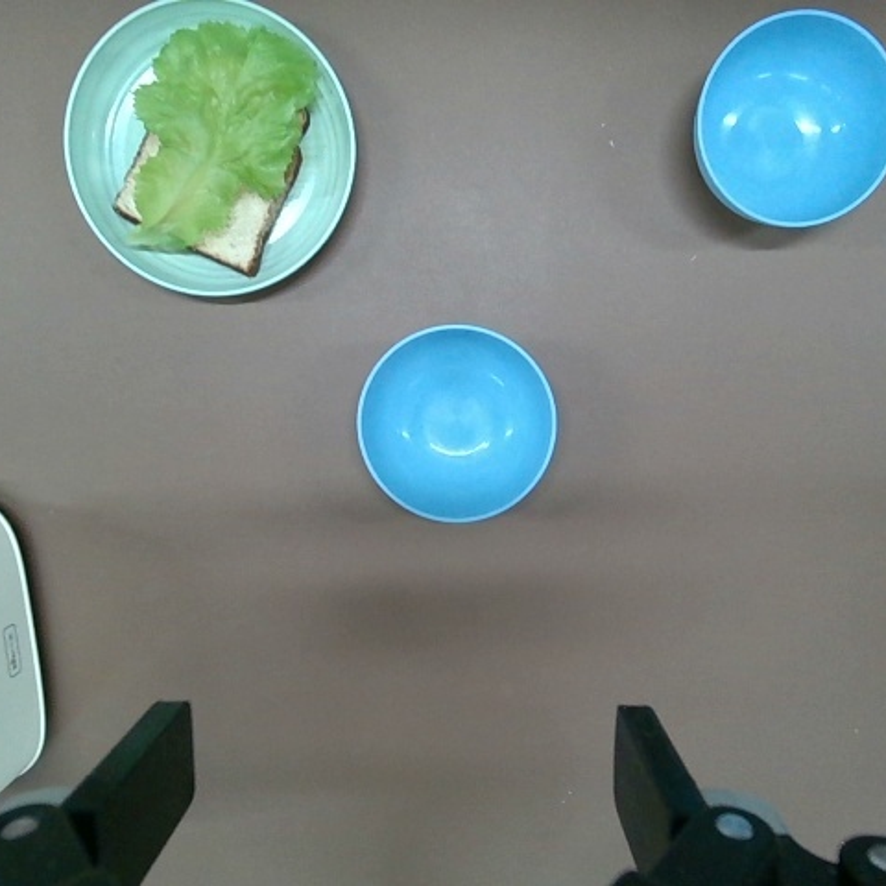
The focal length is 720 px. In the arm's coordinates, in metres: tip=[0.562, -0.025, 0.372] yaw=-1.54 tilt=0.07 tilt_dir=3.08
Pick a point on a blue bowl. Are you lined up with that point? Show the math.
Blue bowl: at (458, 425)
Where the gripper would land: (442, 455)
Gap right in the image ≈ 0.013 m
Gap up in the image ≈ 0.022 m
Image right, in the arm's axes = (cos(yaw), sin(yaw)) = (cos(-1.54), sin(-1.54)) = (0.031, -1.000)
Image up, in the arm's axes = (-sin(yaw), cos(yaw)) = (1.000, 0.031)
Move = gap right * image right + gap up * image up = 0.013 * (0.031, -1.000) + 0.022 * (1.000, 0.031) = (0.022, -0.012) m
Target = tip + move = (0.562, -0.025) + (0.022, -0.012) = (0.584, -0.037) m
Distance to move = sqrt(0.022^2 + (-0.012)^2) = 0.025 m
Lined up (within 0.02 m)? 0.025 >= 0.02, so no
